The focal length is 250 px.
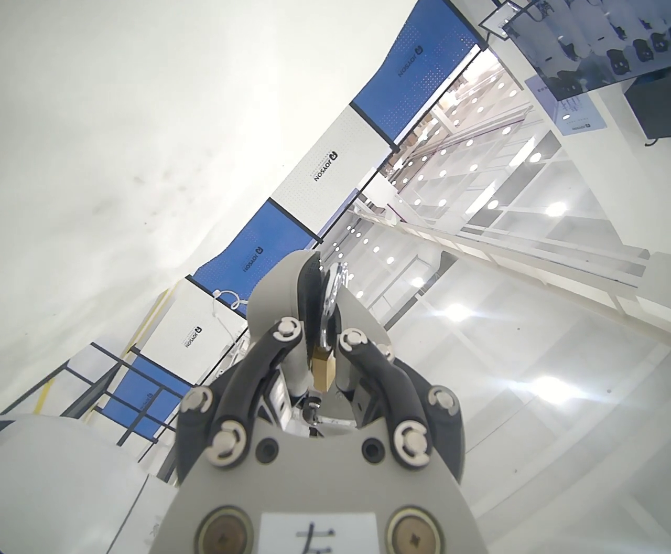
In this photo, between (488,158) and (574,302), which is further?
(488,158)

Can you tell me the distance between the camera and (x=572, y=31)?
4.655 ft

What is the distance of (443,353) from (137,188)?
27.653 feet

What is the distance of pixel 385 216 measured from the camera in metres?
11.499

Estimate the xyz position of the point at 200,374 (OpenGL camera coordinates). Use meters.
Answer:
(-2.131, -1.633, -4.186)

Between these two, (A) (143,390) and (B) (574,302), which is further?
(B) (574,302)

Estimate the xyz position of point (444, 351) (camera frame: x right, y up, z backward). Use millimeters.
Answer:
(3532, -2198, -7403)

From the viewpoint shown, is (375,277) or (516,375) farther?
(375,277)

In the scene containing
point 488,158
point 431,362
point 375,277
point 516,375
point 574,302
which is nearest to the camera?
point 574,302

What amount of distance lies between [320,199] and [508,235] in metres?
6.568

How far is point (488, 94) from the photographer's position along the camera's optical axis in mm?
8477

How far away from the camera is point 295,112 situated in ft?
0.914

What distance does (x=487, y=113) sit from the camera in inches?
342.65

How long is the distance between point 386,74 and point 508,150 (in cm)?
782.6

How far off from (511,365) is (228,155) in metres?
7.450

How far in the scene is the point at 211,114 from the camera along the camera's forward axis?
0.138m

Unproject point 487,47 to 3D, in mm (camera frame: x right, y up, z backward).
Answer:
(1746, 2487, -2483)

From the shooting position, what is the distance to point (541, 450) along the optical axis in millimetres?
4592

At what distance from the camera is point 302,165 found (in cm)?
293.2

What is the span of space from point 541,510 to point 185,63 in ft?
23.953

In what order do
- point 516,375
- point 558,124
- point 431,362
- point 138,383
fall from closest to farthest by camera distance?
point 558,124 → point 138,383 → point 516,375 → point 431,362

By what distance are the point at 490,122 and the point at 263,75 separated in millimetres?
11496

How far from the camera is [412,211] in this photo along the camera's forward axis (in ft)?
34.554
